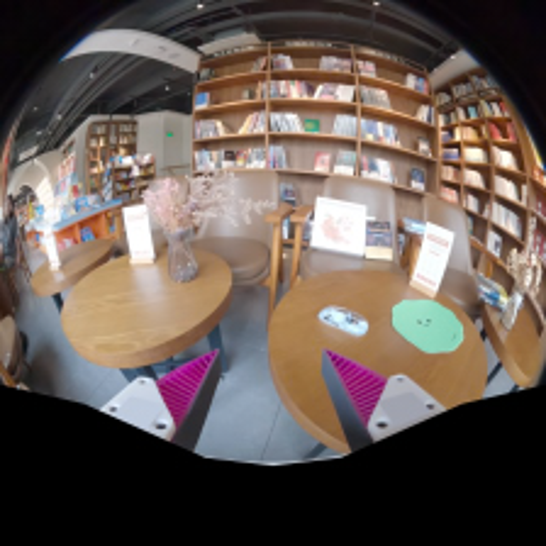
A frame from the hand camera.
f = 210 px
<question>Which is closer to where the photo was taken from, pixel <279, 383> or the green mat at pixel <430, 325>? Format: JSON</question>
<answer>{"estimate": "pixel <279, 383>"}</answer>
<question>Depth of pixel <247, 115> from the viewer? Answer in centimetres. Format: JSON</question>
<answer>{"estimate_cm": 188.8}</answer>
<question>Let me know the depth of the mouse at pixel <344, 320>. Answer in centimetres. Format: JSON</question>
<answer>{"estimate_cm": 43.8}</answer>
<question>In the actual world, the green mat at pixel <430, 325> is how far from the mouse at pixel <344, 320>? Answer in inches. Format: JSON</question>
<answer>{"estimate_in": 10.0}</answer>
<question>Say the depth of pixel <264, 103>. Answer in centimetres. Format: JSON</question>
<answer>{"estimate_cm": 163.4}</answer>
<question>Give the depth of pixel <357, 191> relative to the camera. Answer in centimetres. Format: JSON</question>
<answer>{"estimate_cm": 111.9}</answer>
